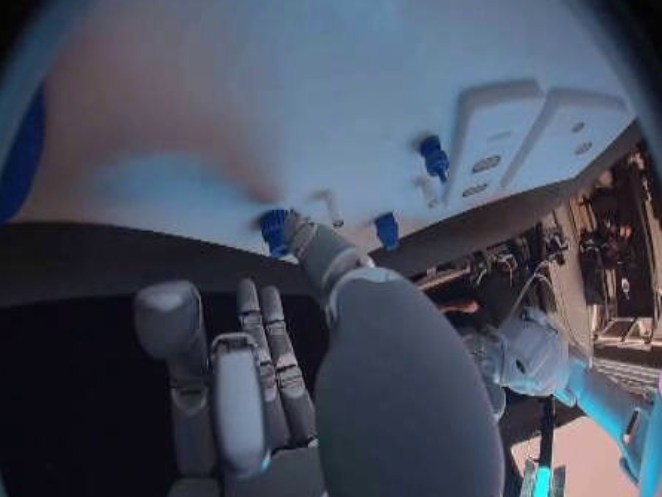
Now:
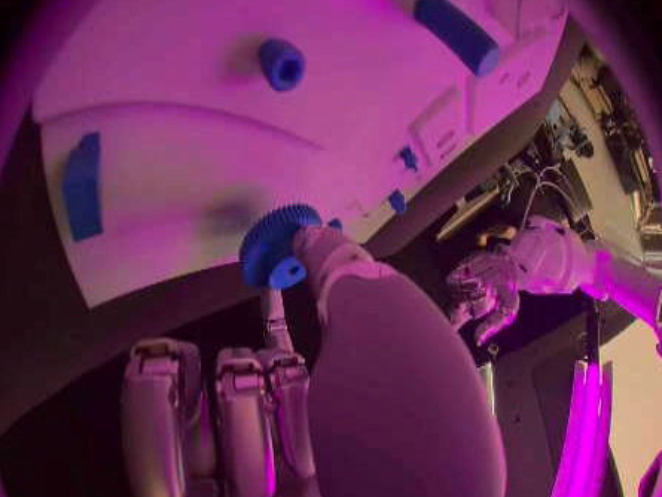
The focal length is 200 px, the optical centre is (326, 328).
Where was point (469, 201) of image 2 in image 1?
[439, 272]
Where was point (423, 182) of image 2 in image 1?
[424, 221]
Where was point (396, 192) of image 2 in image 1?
[387, 218]
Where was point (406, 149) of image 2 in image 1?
[436, 143]
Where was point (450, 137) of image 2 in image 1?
[489, 168]
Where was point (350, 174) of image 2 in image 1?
[334, 123]
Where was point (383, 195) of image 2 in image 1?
[372, 211]
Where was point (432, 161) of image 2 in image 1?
[452, 192]
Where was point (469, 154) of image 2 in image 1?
[481, 213]
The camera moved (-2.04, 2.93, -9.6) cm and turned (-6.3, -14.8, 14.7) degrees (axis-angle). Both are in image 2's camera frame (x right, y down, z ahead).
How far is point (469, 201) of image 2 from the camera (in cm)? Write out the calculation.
In image 1: (439, 272)
Lens distortion: too large to triangulate
Estimated depth ~ 115.8 cm
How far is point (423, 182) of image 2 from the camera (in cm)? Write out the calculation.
In image 1: (424, 221)
Lens distortion: too large to triangulate
Estimated depth ~ 25.2 cm
